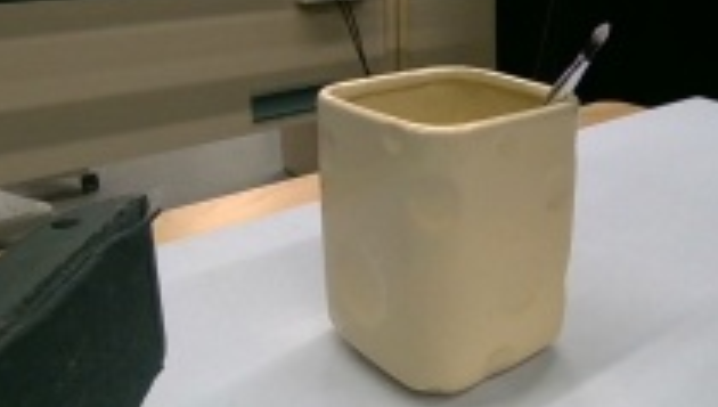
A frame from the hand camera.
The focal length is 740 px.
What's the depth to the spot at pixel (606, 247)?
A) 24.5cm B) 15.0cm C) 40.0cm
C)
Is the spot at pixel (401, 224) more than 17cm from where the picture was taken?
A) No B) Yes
B)
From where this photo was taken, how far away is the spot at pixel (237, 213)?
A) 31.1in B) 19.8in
B)
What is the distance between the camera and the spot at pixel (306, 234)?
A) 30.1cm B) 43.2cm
B)
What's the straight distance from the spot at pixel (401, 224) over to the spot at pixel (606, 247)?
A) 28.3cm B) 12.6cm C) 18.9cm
C)
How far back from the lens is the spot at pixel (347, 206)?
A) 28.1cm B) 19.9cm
A)
